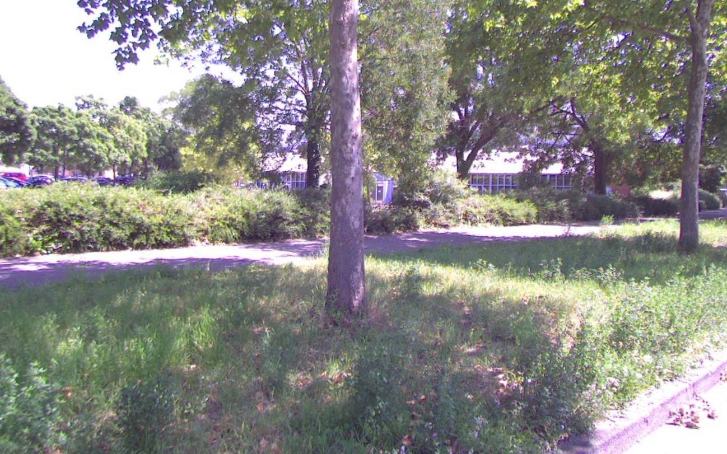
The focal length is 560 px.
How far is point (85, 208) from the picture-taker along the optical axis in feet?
34.6

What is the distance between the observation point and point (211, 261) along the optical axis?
10.1 m

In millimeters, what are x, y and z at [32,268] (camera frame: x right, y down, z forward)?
(-5326, 661, 8543)

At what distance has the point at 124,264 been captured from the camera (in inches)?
364

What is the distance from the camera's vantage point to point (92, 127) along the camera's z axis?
5168 centimetres

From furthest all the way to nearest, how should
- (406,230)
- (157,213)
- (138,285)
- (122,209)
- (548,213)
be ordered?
(548,213) > (406,230) > (157,213) > (122,209) > (138,285)

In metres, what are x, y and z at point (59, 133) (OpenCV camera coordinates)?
(-32.09, -9.43, 55.64)

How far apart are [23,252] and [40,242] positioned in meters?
0.35

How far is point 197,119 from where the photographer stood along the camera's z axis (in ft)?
73.9

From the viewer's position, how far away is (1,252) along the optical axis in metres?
9.59

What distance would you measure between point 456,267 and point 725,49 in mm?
13852

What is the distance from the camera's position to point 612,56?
55.9ft

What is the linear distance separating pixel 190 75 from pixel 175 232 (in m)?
10.3

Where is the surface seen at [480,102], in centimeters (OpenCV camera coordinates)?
(602, -628, 2934)

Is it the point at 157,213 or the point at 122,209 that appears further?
the point at 157,213

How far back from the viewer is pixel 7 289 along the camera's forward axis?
6.40m

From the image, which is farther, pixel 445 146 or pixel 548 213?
pixel 445 146

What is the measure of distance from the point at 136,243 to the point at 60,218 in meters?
1.66

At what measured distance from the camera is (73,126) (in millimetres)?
50061

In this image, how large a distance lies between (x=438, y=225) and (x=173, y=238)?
33.3ft

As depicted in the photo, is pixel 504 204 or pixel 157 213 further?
pixel 504 204

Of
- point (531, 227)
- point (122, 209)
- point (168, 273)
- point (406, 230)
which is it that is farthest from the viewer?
point (531, 227)

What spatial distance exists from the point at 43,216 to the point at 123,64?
473cm
